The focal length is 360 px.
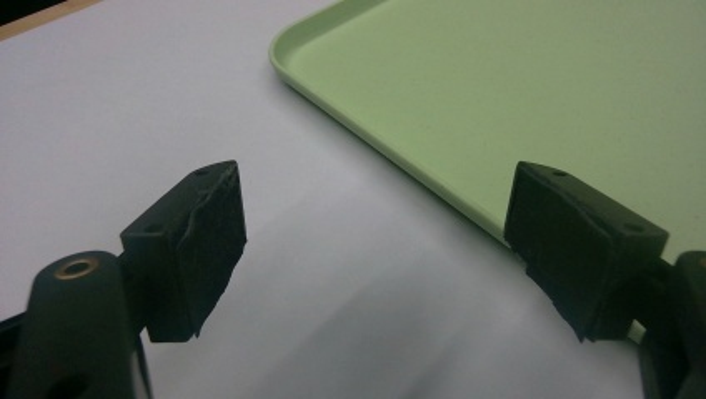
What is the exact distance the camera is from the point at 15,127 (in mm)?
212

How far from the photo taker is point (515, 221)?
100mm

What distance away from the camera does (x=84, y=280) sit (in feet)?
0.208

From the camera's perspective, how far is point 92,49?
26.0cm

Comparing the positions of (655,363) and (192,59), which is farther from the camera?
(192,59)

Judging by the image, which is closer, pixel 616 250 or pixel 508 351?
pixel 616 250

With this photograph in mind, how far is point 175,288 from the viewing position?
71 millimetres

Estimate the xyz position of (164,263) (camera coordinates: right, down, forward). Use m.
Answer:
(-0.037, 0.012, 0.070)

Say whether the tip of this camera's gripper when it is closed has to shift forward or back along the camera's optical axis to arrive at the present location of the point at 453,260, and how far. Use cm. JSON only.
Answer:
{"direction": "forward", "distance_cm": 2.9}

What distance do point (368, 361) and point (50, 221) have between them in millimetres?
160

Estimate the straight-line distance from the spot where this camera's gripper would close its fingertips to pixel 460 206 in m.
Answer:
0.051

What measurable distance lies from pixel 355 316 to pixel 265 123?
11.5cm

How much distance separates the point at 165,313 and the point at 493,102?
0.169 m

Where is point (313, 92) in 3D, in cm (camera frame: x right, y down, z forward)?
(-2.0, -5.6, 18.6)

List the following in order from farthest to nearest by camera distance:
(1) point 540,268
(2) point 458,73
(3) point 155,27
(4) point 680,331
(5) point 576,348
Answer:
(3) point 155,27 → (2) point 458,73 → (5) point 576,348 → (1) point 540,268 → (4) point 680,331

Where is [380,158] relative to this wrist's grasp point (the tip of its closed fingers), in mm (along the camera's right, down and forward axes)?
(8, -15, 63)

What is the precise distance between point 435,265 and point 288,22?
20.5 cm

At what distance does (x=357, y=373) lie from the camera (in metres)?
0.117

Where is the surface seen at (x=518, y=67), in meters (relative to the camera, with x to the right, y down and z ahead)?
(0.090, -0.072, 0.195)

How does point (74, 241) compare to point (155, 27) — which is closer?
point (74, 241)

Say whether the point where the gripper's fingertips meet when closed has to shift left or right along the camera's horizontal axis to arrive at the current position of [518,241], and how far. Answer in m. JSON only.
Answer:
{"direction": "right", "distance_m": 0.041}

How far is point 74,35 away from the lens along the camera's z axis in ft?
0.899

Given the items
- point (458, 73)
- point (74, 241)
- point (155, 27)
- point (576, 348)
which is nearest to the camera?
point (576, 348)

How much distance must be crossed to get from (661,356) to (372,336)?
7.9cm

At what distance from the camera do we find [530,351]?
116 mm

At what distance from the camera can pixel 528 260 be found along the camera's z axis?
0.095m

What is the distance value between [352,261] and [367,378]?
0.042 metres
